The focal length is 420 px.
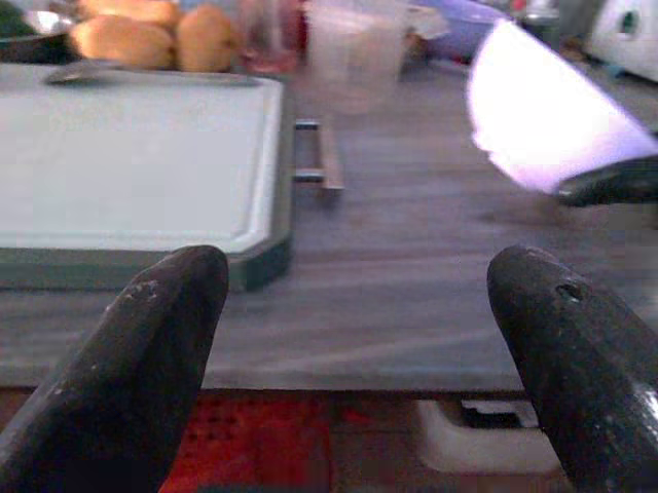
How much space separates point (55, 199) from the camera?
0.215m

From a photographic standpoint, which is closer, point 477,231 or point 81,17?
point 477,231

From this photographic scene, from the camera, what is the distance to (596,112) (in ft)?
0.664

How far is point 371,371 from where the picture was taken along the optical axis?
0.585ft

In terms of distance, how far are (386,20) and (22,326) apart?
13.55 inches

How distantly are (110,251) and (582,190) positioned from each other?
235mm

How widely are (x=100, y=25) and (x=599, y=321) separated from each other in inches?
18.55

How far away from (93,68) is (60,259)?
0.244 metres

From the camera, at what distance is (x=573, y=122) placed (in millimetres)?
210

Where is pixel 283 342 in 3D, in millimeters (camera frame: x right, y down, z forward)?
(-23, 41, 183)

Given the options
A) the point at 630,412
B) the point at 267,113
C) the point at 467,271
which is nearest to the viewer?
the point at 630,412

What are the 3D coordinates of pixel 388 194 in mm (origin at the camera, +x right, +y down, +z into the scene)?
(35, -36, 281)

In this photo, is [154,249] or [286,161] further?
[286,161]

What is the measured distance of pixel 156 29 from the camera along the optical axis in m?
0.393

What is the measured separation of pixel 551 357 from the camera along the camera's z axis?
2.83 inches

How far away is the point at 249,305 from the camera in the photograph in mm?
196

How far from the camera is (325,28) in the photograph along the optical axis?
0.362 metres

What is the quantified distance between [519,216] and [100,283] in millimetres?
247

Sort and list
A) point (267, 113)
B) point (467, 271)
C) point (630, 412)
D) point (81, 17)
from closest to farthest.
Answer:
point (630, 412), point (467, 271), point (267, 113), point (81, 17)

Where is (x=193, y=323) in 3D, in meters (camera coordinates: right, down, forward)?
(-0.028, 0.015, 0.081)

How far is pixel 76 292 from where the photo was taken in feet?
0.627

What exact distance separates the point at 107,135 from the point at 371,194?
0.597ft

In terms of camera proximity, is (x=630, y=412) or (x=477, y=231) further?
(x=477, y=231)
